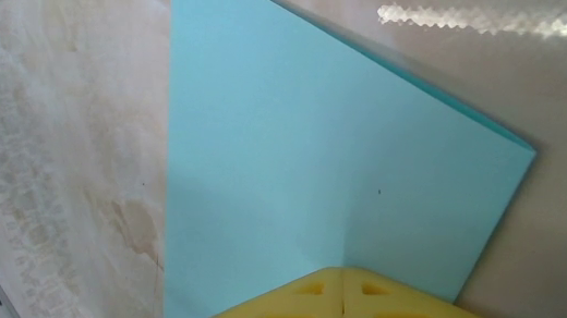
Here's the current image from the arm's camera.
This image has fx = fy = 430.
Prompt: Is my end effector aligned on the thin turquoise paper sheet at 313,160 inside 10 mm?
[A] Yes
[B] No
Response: [B]

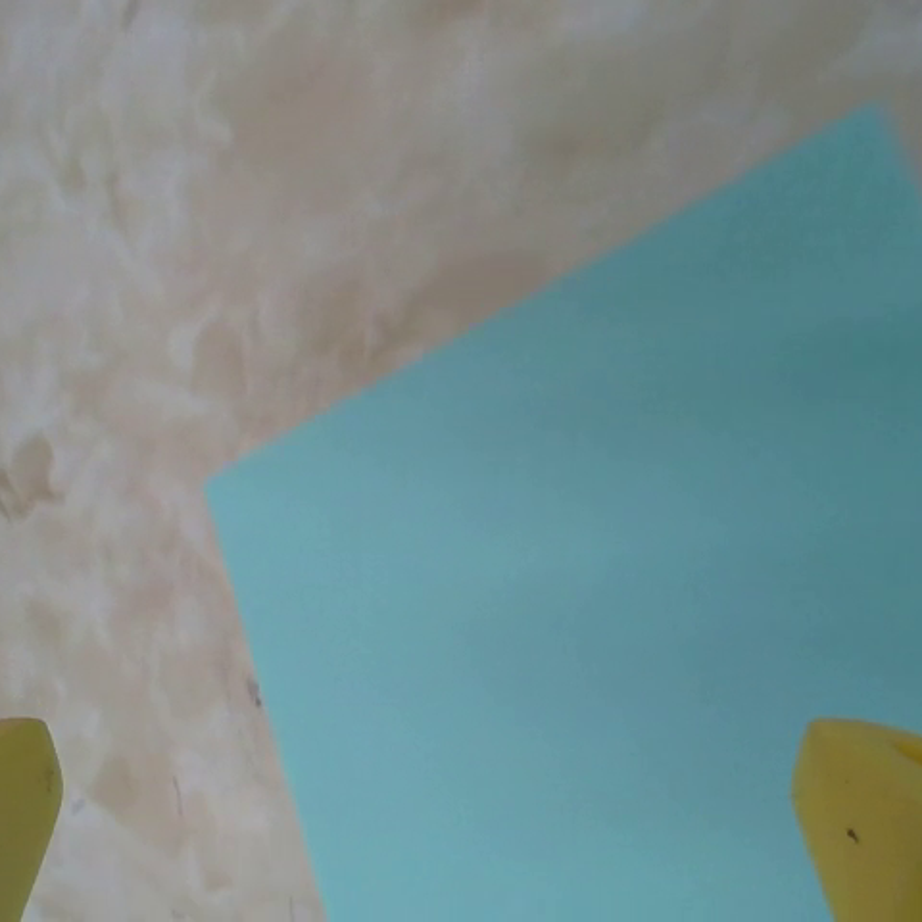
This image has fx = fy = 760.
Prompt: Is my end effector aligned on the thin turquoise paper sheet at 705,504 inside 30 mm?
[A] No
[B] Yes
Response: [A]

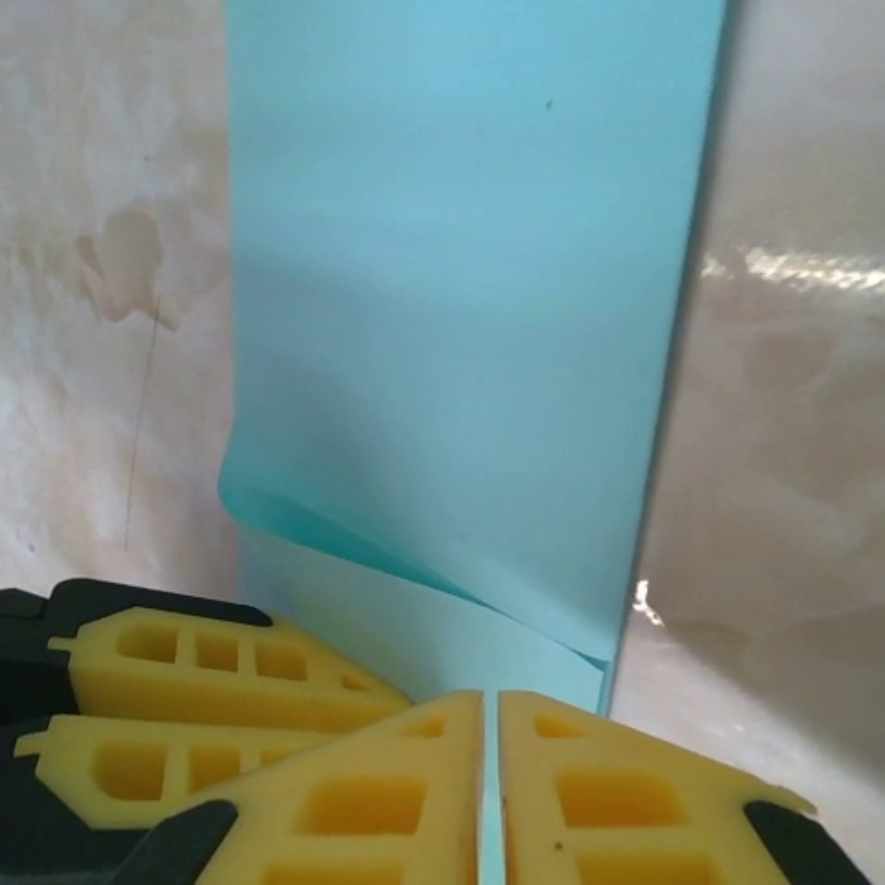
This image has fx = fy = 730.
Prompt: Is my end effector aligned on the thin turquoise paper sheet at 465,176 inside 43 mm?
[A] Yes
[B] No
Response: [B]

